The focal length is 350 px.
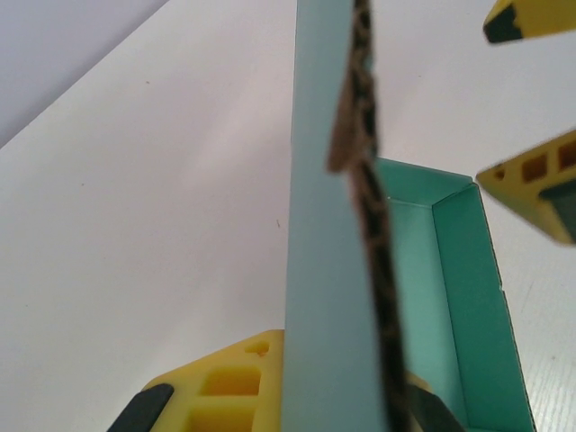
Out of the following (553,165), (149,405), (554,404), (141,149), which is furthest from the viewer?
(141,149)

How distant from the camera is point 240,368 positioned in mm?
72

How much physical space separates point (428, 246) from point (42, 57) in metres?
0.414

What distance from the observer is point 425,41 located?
0.415m

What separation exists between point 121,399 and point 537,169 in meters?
0.299

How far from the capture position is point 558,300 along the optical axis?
0.928 feet

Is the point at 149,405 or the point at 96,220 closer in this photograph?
the point at 149,405

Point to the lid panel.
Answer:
(319, 225)

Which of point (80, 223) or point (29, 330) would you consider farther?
point (80, 223)

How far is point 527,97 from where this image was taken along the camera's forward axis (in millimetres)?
374

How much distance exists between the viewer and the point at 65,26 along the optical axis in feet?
1.188

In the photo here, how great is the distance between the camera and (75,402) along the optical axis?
262 millimetres

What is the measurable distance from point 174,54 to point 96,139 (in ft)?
0.459

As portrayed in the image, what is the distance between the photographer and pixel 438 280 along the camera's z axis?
263mm

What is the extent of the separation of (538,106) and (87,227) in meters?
0.469

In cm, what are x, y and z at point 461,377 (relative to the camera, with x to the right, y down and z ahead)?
(12.0, 11.0, 23.9)

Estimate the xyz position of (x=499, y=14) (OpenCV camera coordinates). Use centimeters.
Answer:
(12.0, -11.2, 19.5)

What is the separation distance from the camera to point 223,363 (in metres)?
0.073
